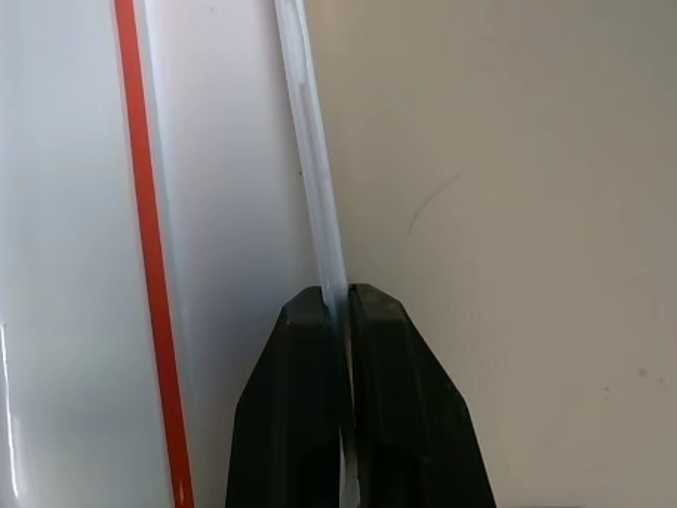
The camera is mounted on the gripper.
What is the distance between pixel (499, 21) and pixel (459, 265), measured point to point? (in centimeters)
Estimated: 5.6 centimeters.
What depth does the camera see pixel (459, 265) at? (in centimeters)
Looks like 12.7 centimeters.
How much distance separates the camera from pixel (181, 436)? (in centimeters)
Depth: 12.2 centimeters.
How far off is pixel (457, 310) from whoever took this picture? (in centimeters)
About 12.5 centimeters.
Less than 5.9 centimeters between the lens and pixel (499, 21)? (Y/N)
N
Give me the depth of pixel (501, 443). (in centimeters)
Looks like 11.9 centimeters.
